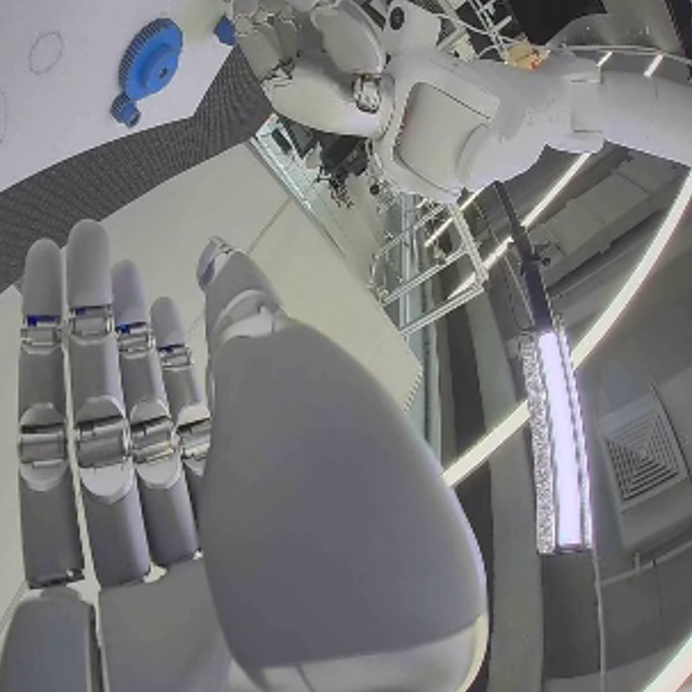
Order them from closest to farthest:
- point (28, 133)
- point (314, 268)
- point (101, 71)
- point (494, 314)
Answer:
point (28, 133), point (101, 71), point (314, 268), point (494, 314)

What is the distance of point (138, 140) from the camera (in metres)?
0.27

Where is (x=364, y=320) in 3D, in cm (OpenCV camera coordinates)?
(8.0, -8.6, 135.7)

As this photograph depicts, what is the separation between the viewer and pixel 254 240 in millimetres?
1232

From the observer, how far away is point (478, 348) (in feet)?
9.20

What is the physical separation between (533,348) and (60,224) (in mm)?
820

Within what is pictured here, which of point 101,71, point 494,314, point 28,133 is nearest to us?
point 28,133

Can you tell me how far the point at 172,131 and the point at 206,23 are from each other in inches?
6.02

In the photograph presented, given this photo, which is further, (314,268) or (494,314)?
(494,314)

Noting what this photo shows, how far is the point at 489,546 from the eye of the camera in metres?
2.17

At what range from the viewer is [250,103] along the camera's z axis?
0.49 metres

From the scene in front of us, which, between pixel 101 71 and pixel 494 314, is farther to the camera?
pixel 494 314

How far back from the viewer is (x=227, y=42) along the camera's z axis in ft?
0.76

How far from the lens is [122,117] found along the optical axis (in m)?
0.18

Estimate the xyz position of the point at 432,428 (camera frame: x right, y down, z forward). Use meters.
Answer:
(0.721, 0.520, 2.494)

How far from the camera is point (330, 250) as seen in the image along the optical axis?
4.347 ft

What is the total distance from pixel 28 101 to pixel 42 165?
65mm

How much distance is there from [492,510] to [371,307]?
6.092 feet

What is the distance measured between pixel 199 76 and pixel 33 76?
22.0 cm

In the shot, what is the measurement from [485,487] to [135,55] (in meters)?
2.84

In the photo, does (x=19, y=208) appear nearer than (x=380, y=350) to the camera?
Yes

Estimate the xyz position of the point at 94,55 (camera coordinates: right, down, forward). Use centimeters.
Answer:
(-15.2, -16.4, 12.5)

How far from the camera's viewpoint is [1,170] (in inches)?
4.07
